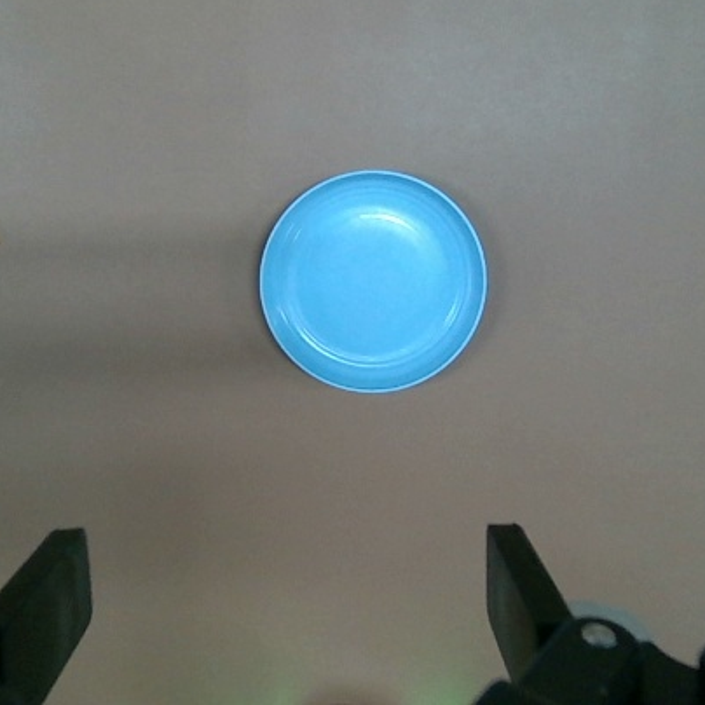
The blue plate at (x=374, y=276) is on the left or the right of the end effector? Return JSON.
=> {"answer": "right"}
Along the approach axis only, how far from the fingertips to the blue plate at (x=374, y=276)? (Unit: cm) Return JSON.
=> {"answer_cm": 44.6}
